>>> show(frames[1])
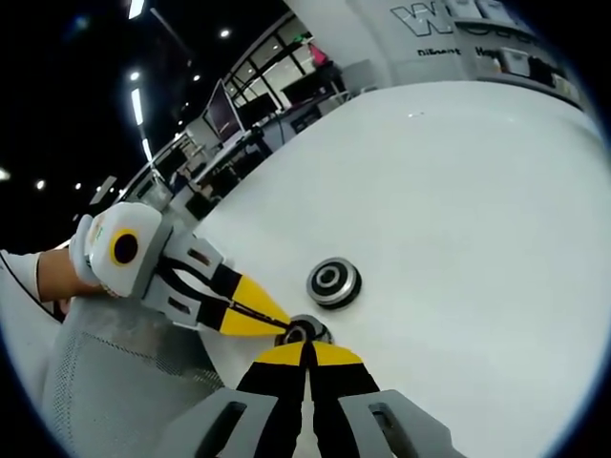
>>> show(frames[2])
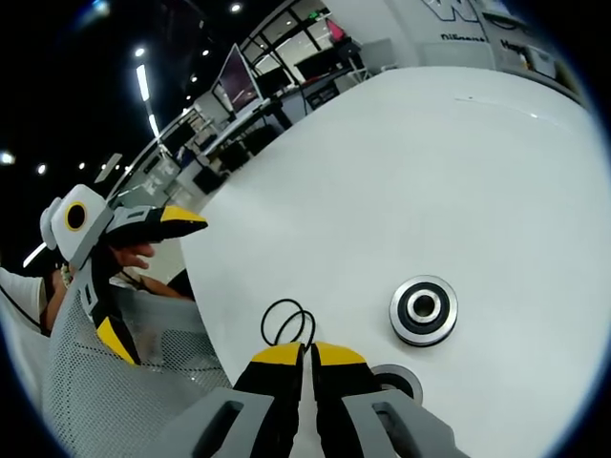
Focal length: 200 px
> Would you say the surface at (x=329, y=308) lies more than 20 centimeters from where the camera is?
No
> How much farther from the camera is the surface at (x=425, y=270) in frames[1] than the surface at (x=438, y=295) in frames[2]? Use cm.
4.3 centimeters
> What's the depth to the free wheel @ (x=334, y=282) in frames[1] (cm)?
14.8 centimeters
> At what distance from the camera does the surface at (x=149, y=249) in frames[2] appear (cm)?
19.4 centimeters
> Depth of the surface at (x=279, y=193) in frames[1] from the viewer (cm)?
36.8 centimeters
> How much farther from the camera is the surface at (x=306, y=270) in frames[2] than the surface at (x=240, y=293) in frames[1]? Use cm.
3.8 centimeters
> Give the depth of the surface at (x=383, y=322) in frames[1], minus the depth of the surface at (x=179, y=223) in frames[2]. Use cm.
-3.0 centimeters
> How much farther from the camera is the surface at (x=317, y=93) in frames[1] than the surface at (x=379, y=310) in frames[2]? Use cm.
203.3 centimeters
